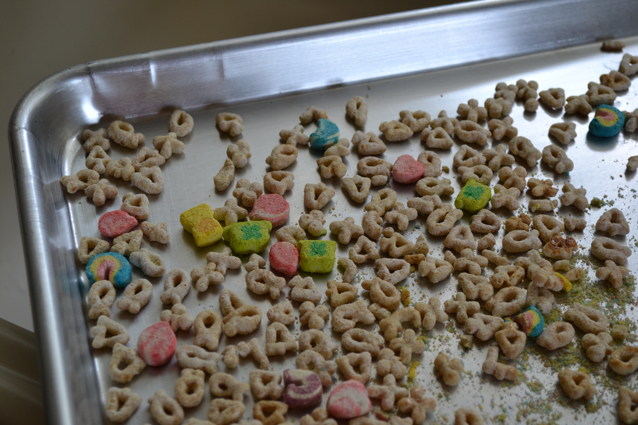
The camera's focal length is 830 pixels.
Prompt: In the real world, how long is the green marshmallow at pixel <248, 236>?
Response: ~17 millimetres

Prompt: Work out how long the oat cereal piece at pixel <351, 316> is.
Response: ~14 millimetres

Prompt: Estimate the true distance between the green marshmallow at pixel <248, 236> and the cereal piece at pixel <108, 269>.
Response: ~52 millimetres

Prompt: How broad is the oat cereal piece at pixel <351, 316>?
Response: ~8 millimetres

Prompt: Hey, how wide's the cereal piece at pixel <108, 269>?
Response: ~16 millimetres

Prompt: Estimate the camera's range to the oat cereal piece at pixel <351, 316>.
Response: ~290 millimetres

